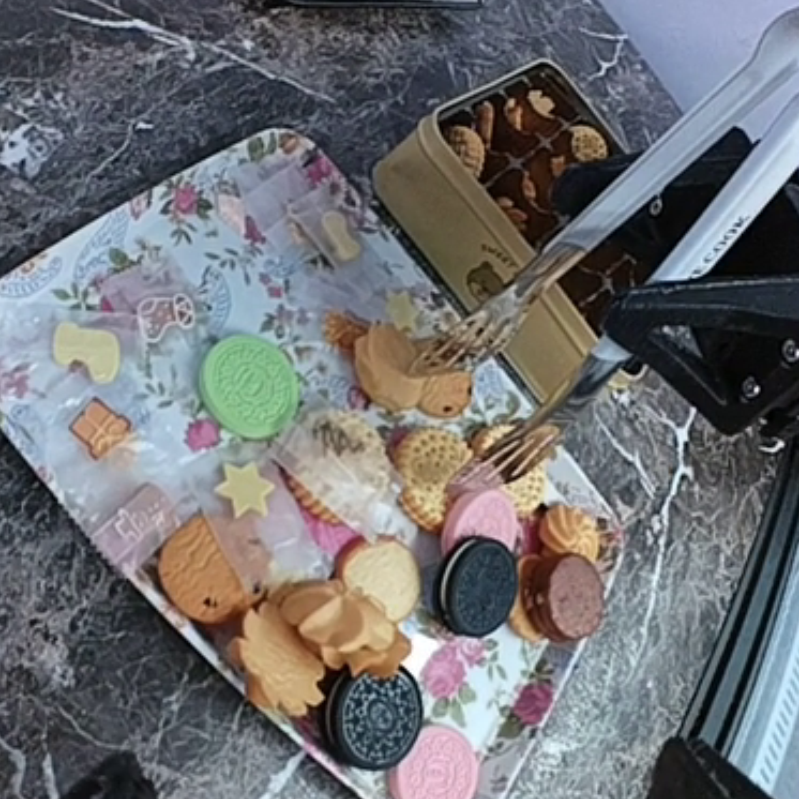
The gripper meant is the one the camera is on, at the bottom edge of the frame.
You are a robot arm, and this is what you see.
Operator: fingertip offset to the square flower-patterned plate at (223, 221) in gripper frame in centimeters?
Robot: Left: 8.1 cm; up: 3.0 cm; forward: 26.6 cm
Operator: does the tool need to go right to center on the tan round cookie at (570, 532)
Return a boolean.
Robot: True
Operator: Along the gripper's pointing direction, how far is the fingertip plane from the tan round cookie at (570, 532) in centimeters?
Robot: 24.7 cm
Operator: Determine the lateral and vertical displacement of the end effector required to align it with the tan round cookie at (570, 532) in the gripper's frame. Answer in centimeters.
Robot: Right: 8.8 cm; down: 12.4 cm
